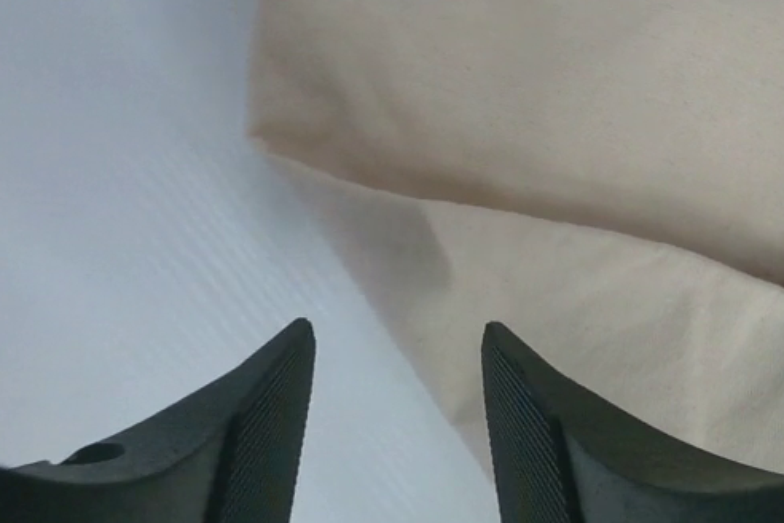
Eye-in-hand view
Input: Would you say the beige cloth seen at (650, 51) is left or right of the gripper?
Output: right
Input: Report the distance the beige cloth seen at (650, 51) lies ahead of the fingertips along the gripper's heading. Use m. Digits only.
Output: 0.058
